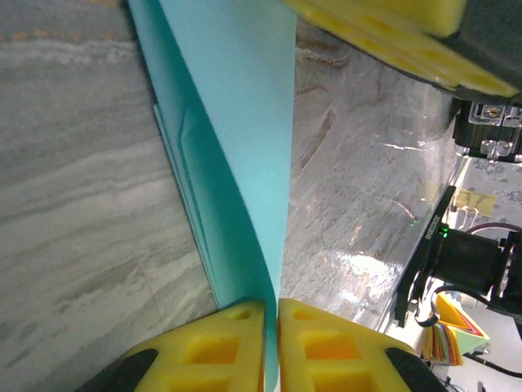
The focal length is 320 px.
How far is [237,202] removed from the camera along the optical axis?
75mm

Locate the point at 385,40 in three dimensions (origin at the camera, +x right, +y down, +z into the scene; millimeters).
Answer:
(22, -28, 57)

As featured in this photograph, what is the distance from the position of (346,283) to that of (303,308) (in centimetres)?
9.4

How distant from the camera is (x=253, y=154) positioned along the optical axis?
76 mm

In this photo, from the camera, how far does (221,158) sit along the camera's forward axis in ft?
0.224

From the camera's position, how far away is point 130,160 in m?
0.054

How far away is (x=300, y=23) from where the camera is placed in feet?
0.270

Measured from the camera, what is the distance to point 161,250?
6.4 centimetres

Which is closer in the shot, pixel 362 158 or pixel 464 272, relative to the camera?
pixel 362 158

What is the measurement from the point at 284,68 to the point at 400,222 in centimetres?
19.5

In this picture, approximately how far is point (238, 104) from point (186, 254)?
0.035 meters

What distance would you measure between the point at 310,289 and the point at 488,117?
0.247 metres

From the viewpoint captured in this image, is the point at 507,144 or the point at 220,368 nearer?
the point at 220,368

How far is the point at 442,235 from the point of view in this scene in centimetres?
35.2

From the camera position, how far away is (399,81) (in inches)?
6.17

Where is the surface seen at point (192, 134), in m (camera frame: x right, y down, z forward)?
(-0.014, -0.012, 0.061)

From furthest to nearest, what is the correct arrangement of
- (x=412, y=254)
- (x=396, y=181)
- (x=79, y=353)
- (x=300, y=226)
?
(x=412, y=254)
(x=396, y=181)
(x=300, y=226)
(x=79, y=353)
